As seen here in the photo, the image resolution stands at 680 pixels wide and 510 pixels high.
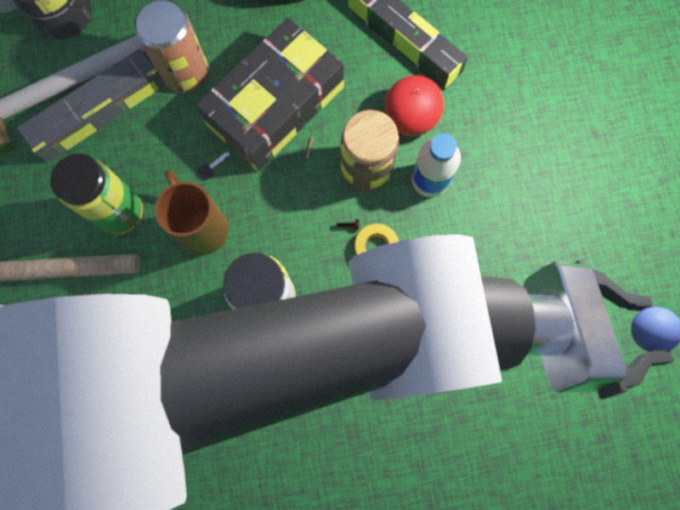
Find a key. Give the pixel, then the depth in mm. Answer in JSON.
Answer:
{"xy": [208, 168], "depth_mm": 815}

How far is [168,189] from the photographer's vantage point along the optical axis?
2.311 ft

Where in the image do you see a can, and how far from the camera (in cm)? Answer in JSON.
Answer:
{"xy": [172, 45], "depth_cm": 72.8}

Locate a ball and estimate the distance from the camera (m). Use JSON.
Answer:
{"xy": [655, 330], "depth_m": 0.501}

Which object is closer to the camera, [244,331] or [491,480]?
[244,331]

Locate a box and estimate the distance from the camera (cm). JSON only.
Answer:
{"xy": [91, 106], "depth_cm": 79.6}

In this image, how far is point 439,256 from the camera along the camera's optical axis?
385 mm

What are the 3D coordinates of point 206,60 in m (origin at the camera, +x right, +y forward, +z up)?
(-0.185, 0.834, 0.269)

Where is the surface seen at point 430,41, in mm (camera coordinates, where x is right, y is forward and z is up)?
(121, 808, 287)

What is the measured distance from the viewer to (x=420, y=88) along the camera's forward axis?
76.3cm

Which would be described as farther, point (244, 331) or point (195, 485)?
point (195, 485)

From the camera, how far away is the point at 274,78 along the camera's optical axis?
77.6 centimetres

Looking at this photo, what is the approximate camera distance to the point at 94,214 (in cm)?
70.7

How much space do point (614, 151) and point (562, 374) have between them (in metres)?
0.475

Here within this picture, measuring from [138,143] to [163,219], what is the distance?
0.169 metres

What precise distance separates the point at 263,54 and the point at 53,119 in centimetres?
29.0

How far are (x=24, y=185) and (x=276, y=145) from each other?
0.348 m

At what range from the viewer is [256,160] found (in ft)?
2.561

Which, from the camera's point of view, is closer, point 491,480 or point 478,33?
point 491,480

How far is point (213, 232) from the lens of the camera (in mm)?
735

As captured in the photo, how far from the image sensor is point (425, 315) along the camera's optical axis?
37.6 centimetres
